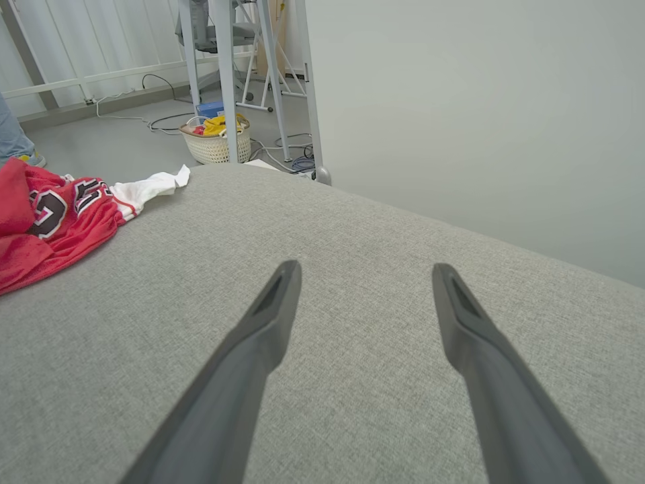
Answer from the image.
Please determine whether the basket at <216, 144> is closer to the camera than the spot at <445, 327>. No.
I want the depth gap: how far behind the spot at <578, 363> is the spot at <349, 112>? 45.7 centimetres.
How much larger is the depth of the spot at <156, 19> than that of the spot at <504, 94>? 219.0 centimetres.
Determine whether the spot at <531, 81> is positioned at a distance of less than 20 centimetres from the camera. No.
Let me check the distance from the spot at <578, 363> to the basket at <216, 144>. 144.5 centimetres.
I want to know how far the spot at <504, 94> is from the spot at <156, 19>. 306.9 centimetres.
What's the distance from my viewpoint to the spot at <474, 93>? 43.9 centimetres.
